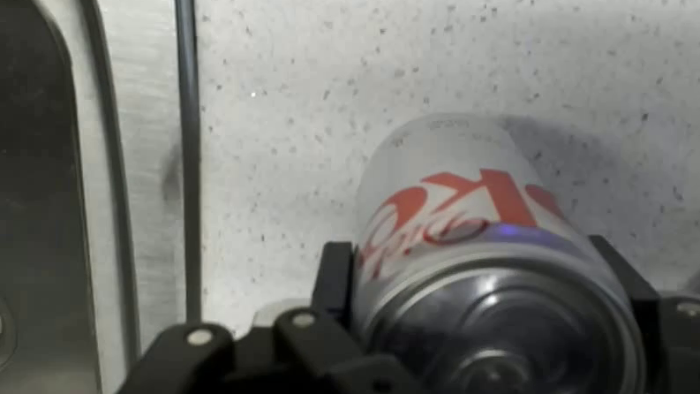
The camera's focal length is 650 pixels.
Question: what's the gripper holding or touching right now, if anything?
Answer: It has its black fingers around a silver drink can with red lettering.

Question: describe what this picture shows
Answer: A close-up from the gripper shows a silver and red drink can between black fingers over a speckled light counter, with a metal edge along the left side.

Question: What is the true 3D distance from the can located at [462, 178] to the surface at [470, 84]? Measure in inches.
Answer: 4

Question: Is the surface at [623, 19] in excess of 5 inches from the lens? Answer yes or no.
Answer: yes

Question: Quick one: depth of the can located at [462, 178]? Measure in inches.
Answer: 6

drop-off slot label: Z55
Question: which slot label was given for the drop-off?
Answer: Z55

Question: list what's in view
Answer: A silver can with red lettering, black gripper fingers, a speckled light countertop, and a metal-rimmed dark area on the left.

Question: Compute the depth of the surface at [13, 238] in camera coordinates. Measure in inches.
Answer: 18

